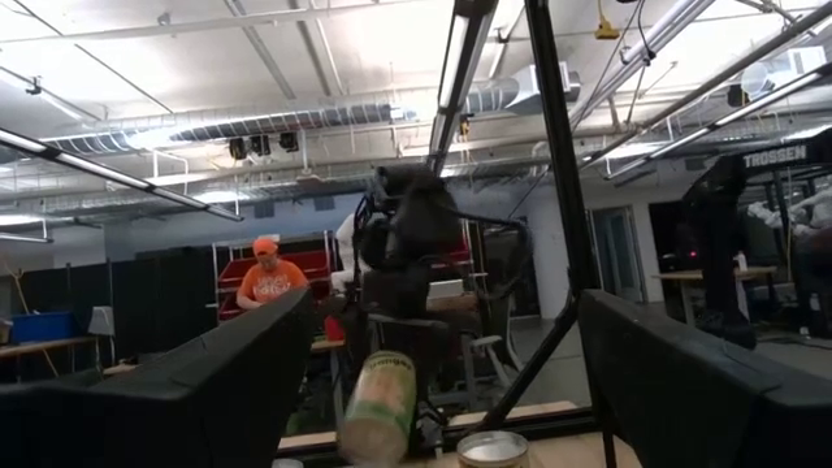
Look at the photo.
### Which way, and how far, should the hand shift sideways to be centered on the can @ x=492, y=449?
Right: 5.6 cm.

### Please tell me the depth of the can @ x=492, y=449 as seen from the camera.
38.3 cm.

